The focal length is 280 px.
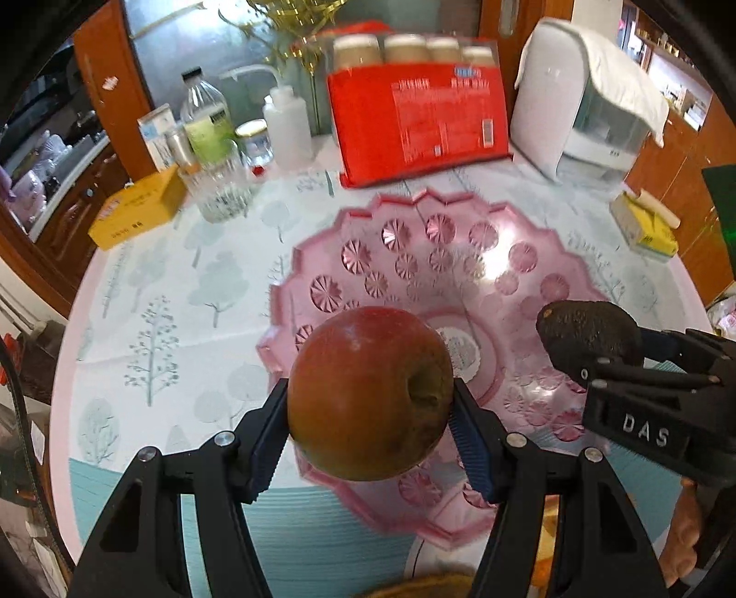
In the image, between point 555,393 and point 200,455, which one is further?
point 555,393

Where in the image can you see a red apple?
(370, 391)

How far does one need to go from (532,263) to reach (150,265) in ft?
1.49

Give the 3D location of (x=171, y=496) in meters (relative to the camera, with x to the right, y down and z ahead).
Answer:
(-0.057, 0.054, 0.055)

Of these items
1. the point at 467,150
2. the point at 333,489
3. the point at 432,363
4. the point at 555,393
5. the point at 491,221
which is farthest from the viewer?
the point at 467,150

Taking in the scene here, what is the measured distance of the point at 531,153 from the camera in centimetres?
37.5

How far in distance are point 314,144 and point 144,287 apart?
1.147ft

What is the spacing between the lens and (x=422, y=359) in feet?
0.30

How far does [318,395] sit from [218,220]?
0.34 m

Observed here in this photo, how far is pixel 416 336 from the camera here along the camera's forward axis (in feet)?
0.30

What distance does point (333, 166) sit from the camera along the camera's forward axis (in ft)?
1.24

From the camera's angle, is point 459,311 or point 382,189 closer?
point 459,311

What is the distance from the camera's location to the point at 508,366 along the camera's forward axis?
22.5cm

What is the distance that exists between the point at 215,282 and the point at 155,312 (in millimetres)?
87

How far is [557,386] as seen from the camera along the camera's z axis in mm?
186

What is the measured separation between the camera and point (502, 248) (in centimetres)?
24.2

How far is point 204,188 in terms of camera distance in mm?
279

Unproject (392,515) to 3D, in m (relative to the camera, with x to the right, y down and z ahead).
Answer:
(0.014, 0.108, 0.122)
